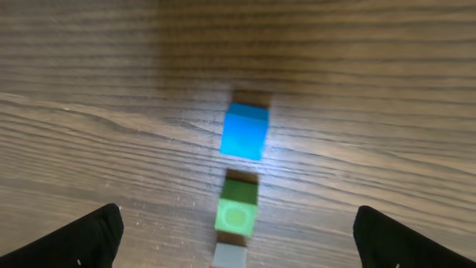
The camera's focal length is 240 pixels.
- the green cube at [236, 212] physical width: 2.5cm
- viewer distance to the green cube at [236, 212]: 16.2cm
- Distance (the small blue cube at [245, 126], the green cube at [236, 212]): 6.0cm
